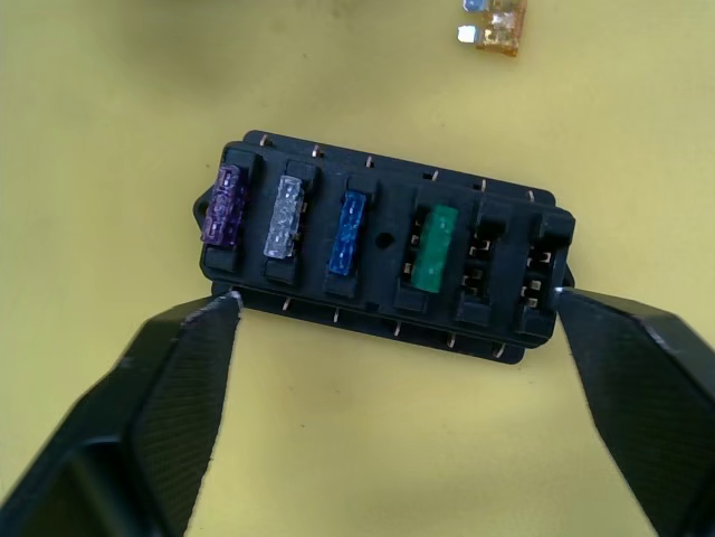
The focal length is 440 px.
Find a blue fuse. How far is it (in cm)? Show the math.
Location: (346, 233)
Edges: (338, 274), (357, 191)
Size in the image = √((357 − 338)² + (274 − 191)²) = 85 px
True size ≈ 2.2 cm
Depth = focal length × true size ÷ size in the image = 440 × 2.2 ÷ 85 = 11.4 cm
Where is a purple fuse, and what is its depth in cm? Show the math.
Location: (226, 207)
Edges: (216, 245), (236, 167)
Size in the image = √((236 − 216)² + (245 − 167)²) = 81 px
True size ≈ 2.1 cm
Depth = focal length × true size ÷ size in the image = 440 × 2.1 ÷ 81 = 11.4 cm
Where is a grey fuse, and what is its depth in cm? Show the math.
Location: (287, 216)
Edges: (276, 259), (295, 177)
Size in the image = √((295 − 276)² + (259 − 177)²) = 84 px
True size ≈ 2.1 cm
Depth = focal length × true size ÷ size in the image = 440 × 2.1 ÷ 84 = 11.0 cm
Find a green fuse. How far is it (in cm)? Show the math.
Location: (436, 246)
Edges: (423, 290), (444, 205)
Size in the image = √((444 − 423)² + (290 − 205)²) = 88 px
True size ≈ 2.2 cm
Depth = focal length × true size ÷ size in the image = 440 × 2.2 ÷ 88 = 11.0 cm
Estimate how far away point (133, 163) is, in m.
0.14
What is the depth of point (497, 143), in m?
0.14
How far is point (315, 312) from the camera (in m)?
0.13
